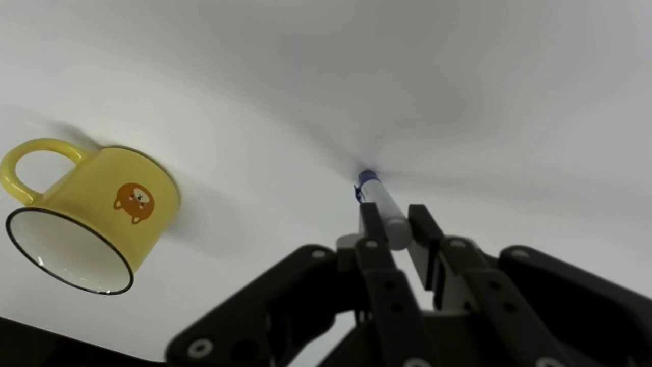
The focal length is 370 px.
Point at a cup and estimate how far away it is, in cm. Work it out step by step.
Pixel: (109, 199)
Endpoints: (4, 156), (152, 249)
Apparent size = sqrt((152 - 4)^2 + (249 - 156)^2) = 175 px
Actual size ≈ 12.5 cm
Depth = focal length * actual size / apparent size = 370 * 12.5 / 175 = 26.4 cm
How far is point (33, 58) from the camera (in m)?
0.27
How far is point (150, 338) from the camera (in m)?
0.57
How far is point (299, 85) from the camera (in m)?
0.25
